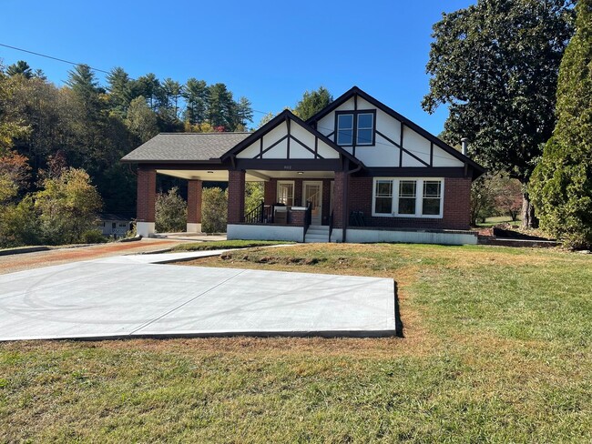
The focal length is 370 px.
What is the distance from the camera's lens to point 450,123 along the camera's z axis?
74.6 ft

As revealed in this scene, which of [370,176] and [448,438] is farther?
[370,176]

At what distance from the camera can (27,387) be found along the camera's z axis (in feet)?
10.9

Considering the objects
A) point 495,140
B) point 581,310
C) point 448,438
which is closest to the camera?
point 448,438

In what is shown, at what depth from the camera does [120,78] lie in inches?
2510

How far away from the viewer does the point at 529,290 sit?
6.83 metres

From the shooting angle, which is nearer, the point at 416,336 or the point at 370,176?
the point at 416,336

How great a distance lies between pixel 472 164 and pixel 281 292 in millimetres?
12099

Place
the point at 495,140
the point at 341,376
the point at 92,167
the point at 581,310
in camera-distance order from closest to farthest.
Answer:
the point at 341,376 < the point at 581,310 < the point at 495,140 < the point at 92,167

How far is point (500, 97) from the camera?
20.9 metres

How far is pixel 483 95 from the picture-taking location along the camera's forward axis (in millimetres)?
21453

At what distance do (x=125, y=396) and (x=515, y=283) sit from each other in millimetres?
7246

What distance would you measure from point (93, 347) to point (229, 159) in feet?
41.5

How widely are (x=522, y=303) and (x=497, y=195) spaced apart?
31376 millimetres

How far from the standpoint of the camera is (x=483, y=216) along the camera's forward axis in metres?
35.2

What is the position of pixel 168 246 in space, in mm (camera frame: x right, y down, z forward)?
(-5142, 970, 14680)

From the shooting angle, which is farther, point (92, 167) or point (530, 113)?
point (92, 167)

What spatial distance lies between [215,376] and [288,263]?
7026 mm

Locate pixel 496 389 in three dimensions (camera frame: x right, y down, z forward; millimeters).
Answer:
(1781, 1490, 3240)

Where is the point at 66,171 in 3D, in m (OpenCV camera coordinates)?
(-22.28, -4.92, 35.53)

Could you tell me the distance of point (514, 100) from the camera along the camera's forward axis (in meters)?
19.5

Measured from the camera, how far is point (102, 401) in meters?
3.05

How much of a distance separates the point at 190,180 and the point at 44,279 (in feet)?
49.3
